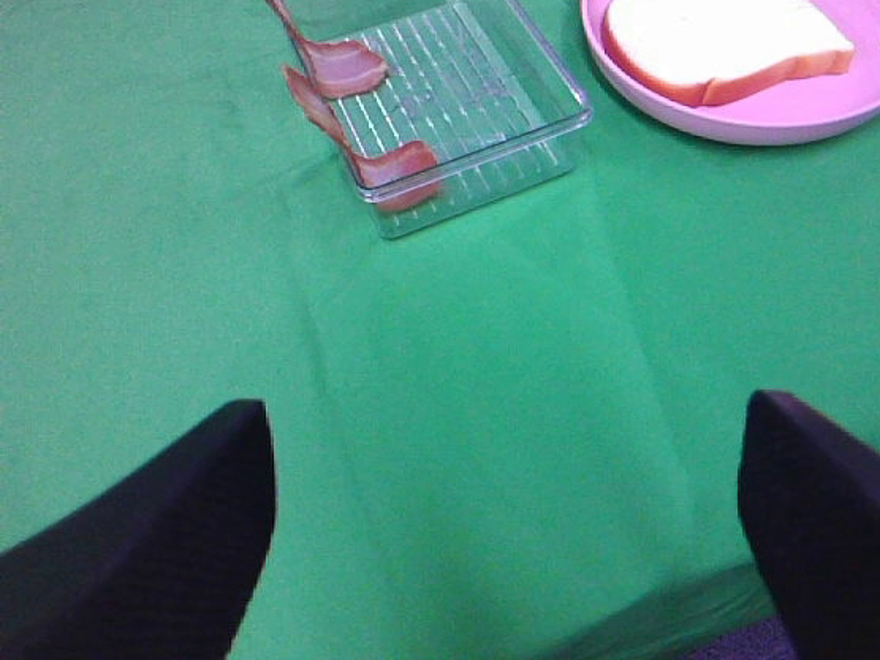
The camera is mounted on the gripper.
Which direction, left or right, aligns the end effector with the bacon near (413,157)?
left

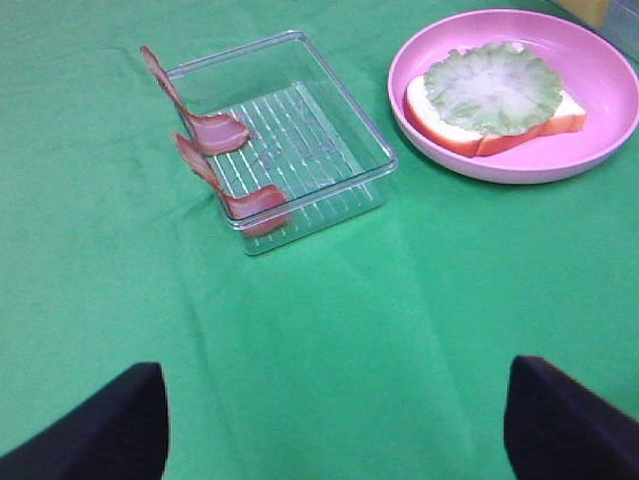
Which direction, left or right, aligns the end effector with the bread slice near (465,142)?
right

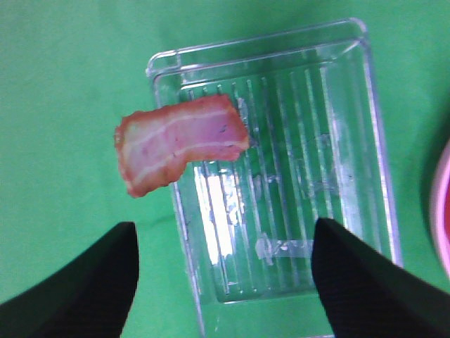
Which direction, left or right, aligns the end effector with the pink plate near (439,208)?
right

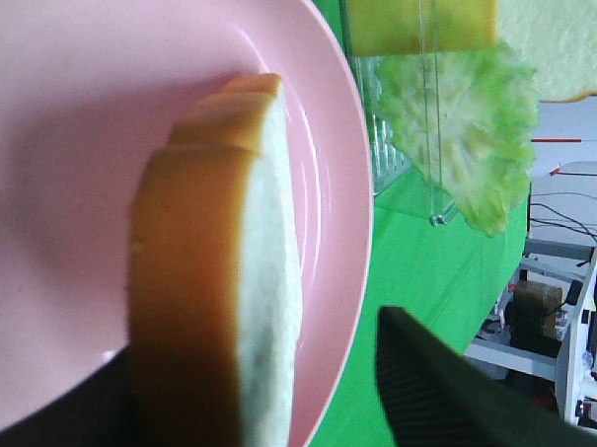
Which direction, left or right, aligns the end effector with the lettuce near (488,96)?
right

